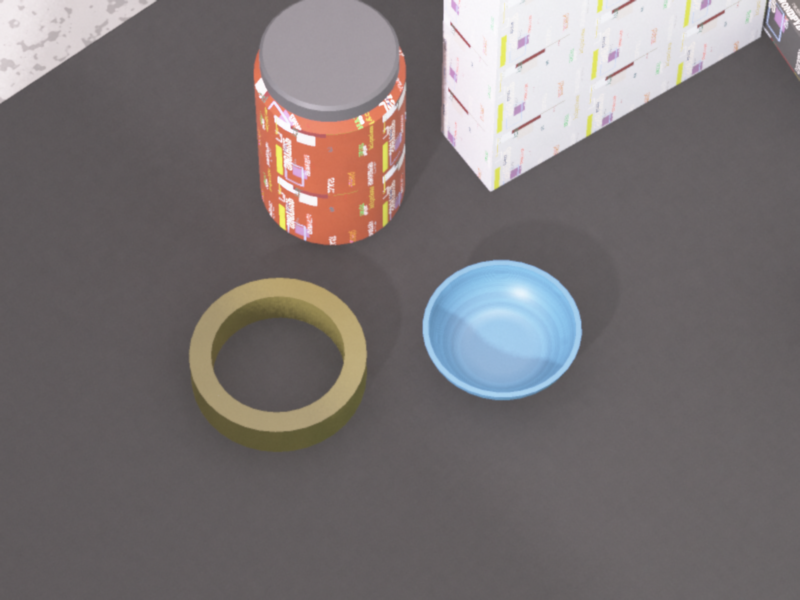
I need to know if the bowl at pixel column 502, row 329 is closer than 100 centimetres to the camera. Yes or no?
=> No.
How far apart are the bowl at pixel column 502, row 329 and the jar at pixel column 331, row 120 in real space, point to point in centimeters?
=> 17 centimetres.
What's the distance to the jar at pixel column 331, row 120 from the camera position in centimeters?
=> 191 centimetres.
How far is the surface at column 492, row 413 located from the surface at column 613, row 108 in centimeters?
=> 21 centimetres.
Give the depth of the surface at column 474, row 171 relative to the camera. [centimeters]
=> 205 centimetres.
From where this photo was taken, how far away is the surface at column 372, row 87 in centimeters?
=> 191 centimetres.
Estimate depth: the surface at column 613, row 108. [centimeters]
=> 205 centimetres.
